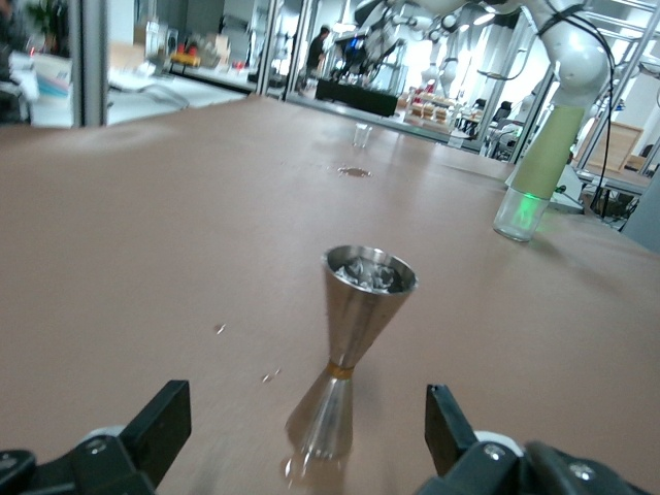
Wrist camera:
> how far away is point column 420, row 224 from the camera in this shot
671 mm
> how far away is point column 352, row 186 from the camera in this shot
778 mm
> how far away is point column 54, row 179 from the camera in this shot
476 mm
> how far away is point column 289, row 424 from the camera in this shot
244 mm
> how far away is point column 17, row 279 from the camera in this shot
301 mm
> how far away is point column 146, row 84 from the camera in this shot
1367 mm
